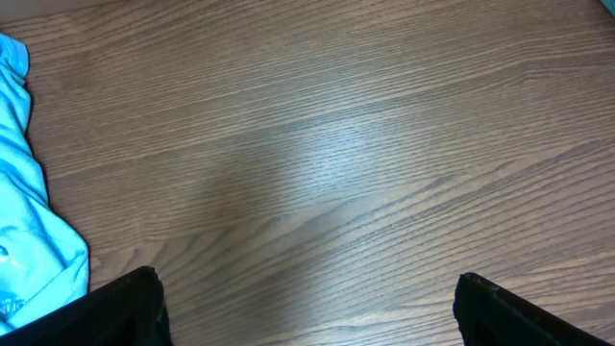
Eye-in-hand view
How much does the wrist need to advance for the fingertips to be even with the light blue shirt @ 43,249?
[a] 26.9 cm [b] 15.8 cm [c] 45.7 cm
[b] 15.8 cm
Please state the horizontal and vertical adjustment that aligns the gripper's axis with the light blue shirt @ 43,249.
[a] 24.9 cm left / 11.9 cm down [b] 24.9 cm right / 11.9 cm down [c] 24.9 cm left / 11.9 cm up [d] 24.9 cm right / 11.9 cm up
[a] 24.9 cm left / 11.9 cm down
